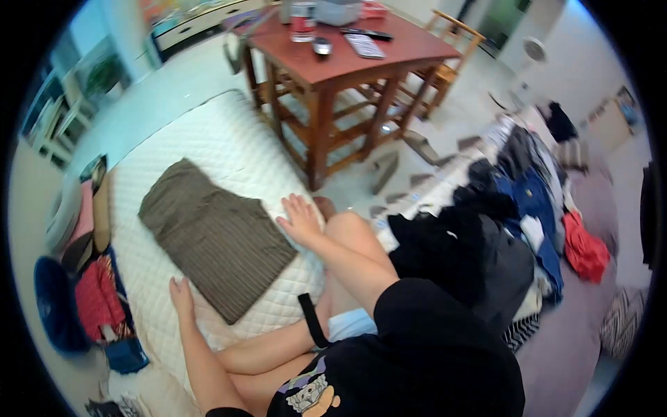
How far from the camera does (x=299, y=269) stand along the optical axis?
52.0 centimetres

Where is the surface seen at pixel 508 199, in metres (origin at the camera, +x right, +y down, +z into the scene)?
(0.616, -0.056, 0.554)

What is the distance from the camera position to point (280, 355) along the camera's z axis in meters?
0.42

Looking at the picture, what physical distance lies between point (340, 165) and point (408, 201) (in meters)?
0.44

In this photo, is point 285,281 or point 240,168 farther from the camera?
point 240,168

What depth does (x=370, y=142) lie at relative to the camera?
3.142 ft

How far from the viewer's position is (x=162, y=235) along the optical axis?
1.476ft

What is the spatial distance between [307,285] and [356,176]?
0.67 meters

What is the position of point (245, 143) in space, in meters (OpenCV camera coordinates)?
(-0.271, -0.225, 0.600)

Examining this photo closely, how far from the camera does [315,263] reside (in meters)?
0.54

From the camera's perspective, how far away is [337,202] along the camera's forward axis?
1.06m

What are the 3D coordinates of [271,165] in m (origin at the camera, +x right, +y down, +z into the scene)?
(-0.178, -0.147, 0.597)

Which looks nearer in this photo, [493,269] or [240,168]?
[493,269]

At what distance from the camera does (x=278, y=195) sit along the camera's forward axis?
0.57 meters

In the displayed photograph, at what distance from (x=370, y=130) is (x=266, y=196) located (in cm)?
57.3

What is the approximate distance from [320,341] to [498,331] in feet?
1.61

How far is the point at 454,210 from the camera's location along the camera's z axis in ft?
1.86

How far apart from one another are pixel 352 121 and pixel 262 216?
0.93 metres

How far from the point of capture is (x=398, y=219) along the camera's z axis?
59.5 cm

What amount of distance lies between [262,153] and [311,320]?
1.624ft
